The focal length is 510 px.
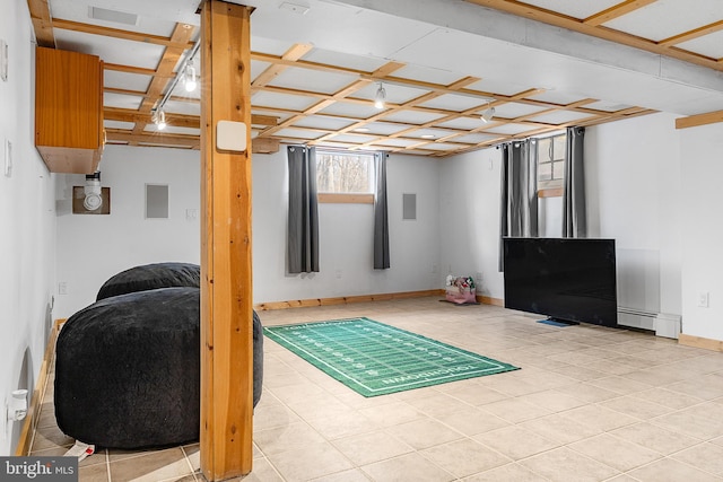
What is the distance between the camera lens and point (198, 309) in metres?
3.03

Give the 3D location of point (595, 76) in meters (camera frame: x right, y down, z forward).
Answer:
(1.73, -1.22, 3.74)

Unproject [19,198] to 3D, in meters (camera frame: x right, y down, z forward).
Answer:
(-1.77, -0.22, 2.62)

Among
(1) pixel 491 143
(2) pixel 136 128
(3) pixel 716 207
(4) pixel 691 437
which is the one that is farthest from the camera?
(1) pixel 491 143

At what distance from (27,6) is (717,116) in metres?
5.69

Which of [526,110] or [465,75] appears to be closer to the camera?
[465,75]

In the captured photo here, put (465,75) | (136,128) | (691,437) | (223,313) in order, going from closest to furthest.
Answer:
(223,313)
(691,437)
(465,75)
(136,128)

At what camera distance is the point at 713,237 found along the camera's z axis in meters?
4.96

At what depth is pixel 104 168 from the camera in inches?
268

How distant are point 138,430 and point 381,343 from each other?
2975 mm

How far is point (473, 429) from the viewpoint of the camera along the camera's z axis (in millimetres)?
3088

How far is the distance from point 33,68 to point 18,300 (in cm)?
158

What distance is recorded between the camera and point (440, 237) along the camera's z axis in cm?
915

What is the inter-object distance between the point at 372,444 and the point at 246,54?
2.23 metres

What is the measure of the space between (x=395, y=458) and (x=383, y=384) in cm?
129

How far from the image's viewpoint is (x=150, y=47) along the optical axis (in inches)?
144

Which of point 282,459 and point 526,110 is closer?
point 282,459

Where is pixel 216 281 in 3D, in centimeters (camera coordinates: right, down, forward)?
(-70, 20, 246)

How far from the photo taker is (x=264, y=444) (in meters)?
2.92

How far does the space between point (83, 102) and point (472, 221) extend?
6213 millimetres

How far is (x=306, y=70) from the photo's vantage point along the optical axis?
4195 millimetres

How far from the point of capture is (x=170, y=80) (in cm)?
440
